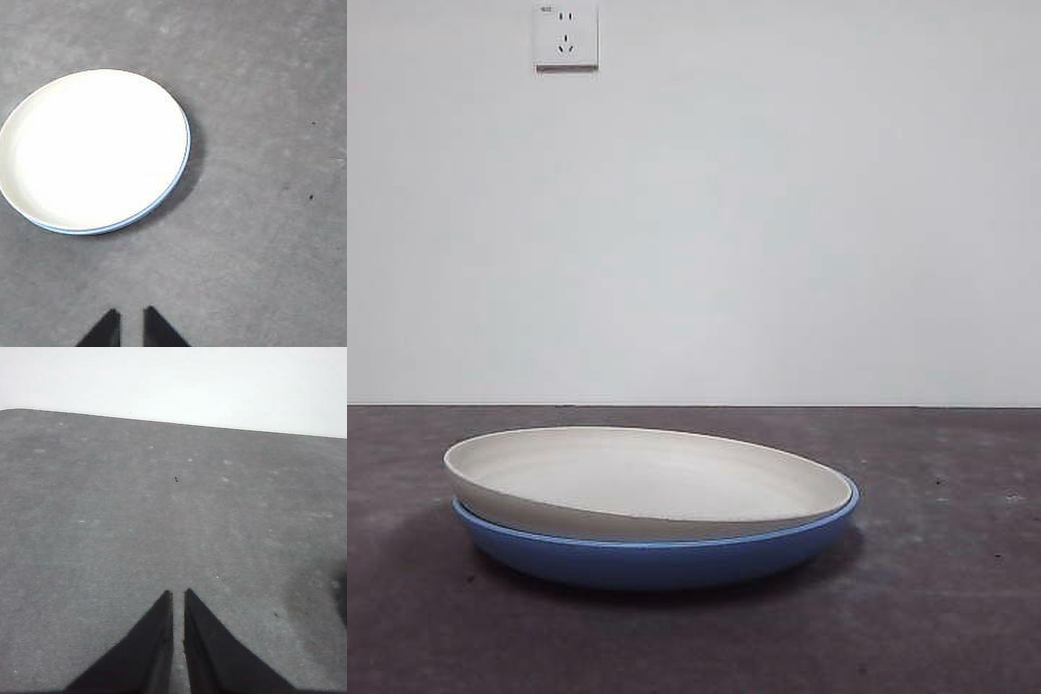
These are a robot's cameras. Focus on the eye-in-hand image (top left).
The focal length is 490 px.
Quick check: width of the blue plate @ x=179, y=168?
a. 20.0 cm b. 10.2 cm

a

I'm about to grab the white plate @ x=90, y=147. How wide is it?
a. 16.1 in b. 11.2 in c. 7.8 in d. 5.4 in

c

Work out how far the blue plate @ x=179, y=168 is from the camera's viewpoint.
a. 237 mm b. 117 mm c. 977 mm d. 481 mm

d

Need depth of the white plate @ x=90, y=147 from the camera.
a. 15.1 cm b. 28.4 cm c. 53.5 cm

c

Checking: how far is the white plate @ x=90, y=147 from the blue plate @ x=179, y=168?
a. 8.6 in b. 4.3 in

b

